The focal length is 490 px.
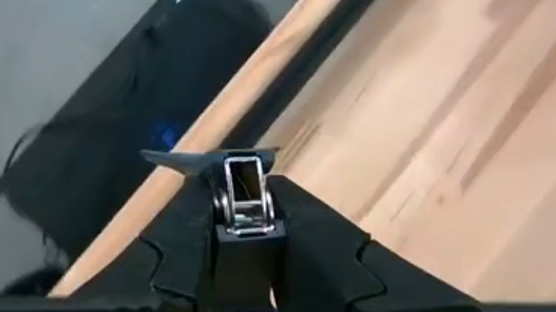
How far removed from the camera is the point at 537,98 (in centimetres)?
39.9

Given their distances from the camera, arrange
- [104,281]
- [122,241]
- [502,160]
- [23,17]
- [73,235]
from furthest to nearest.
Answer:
[23,17] > [73,235] > [502,160] > [122,241] > [104,281]

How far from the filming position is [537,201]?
391 millimetres

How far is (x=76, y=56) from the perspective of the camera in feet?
4.054

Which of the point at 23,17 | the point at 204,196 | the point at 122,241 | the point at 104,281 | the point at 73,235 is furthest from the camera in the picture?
the point at 23,17

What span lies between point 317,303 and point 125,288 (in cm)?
2.9

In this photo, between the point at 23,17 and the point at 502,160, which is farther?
the point at 23,17

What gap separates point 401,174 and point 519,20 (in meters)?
0.152

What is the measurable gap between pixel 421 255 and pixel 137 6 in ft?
3.641

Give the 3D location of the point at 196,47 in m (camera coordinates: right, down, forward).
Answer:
(-0.130, -0.172, 0.756)

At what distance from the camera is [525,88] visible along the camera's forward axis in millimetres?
399

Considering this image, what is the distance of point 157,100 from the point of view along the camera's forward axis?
0.741m

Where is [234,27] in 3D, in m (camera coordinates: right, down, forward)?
(-0.071, -0.204, 0.764)

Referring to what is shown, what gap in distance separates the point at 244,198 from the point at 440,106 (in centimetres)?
33.0

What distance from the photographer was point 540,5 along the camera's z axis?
0.406 metres

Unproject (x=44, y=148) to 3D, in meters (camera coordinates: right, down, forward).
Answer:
(-0.370, -0.011, 0.729)

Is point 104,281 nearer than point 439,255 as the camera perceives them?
Yes

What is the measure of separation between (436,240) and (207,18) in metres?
0.523

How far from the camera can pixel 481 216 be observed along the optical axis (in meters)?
0.387

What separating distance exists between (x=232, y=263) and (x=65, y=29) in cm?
133.4

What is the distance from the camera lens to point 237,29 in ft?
2.507

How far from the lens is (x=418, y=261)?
38.1 cm

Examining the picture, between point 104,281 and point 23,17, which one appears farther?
point 23,17
